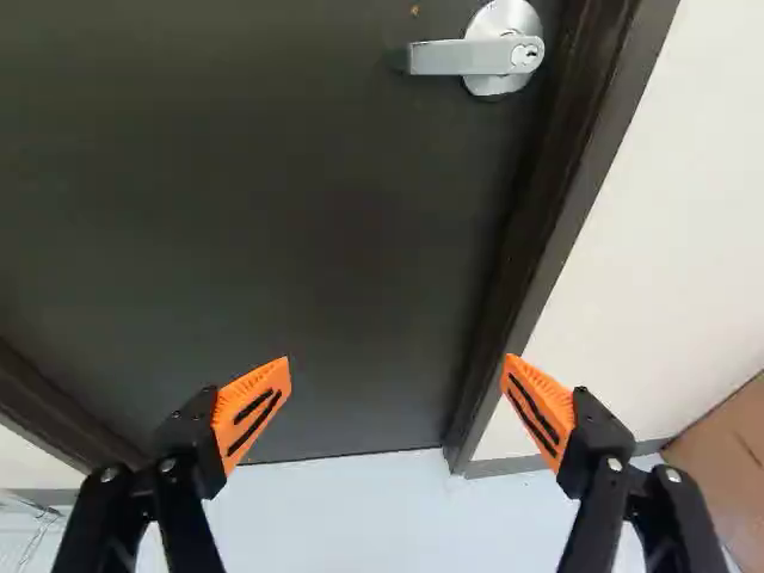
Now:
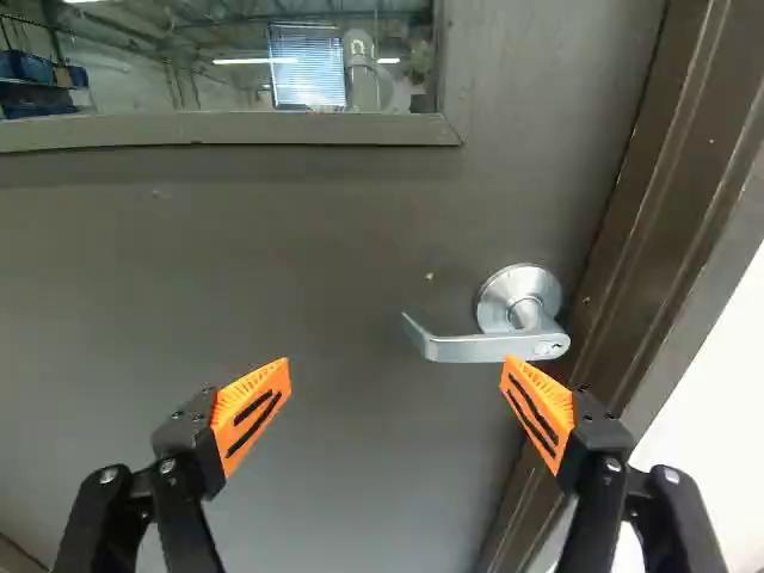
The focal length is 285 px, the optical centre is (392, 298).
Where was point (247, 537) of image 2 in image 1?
[261, 350]
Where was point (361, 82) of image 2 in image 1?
out of view
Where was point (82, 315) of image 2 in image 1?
[83, 66]
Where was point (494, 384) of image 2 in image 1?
[478, 163]
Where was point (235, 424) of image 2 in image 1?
on the gripper
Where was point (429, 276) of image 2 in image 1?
[413, 11]
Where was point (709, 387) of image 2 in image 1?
[673, 134]
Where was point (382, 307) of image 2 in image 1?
[369, 51]
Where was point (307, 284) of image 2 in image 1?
[294, 17]
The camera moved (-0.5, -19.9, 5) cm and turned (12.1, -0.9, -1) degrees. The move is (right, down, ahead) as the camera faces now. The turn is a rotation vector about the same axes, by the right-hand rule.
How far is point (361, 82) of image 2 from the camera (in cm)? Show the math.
Same point in image 1: out of view, so can't triangulate
Depth: about 20.6 cm
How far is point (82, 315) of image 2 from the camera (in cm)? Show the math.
Same point in image 1: (83, 66)
Lens distortion: too large to triangulate
Depth: about 27.4 cm
